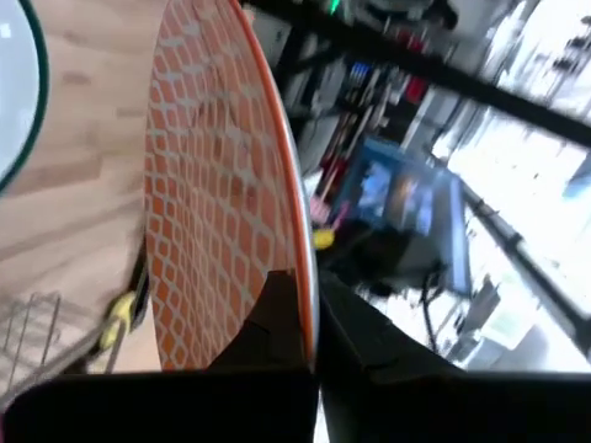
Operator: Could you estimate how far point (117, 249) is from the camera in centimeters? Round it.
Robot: 73
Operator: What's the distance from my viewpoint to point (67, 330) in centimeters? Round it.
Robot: 68
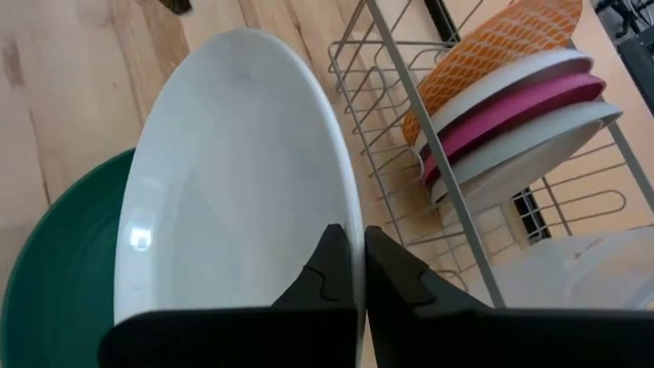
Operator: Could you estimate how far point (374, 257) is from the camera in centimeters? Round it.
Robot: 8
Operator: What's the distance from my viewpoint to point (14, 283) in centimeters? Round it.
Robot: 20
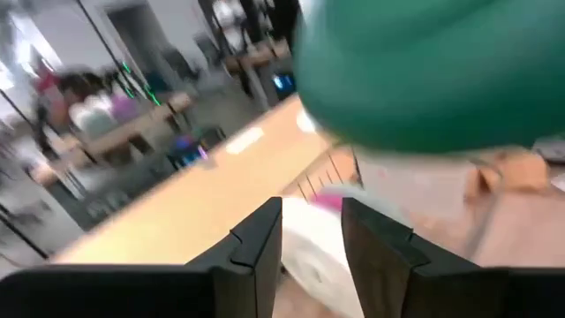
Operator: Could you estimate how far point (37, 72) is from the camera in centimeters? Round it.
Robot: 246
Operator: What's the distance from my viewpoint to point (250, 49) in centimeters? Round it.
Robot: 359
